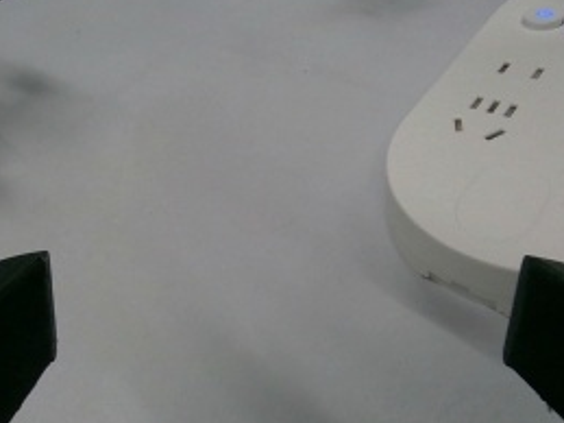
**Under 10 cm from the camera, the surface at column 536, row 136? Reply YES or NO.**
NO.

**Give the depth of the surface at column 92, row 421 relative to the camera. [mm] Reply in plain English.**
The surface at column 92, row 421 has a depth from the camera of 174 mm.

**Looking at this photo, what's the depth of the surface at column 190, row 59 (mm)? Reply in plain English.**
The range from the camera to the surface at column 190, row 59 is 326 mm.

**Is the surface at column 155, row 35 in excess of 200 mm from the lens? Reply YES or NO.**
YES.

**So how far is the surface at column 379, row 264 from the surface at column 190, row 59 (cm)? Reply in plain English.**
The vector from the surface at column 379, row 264 to the surface at column 190, row 59 has a length of 20.9 cm.

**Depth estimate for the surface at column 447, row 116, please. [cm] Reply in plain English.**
The surface at column 447, row 116 is at a depth of 19.6 cm.

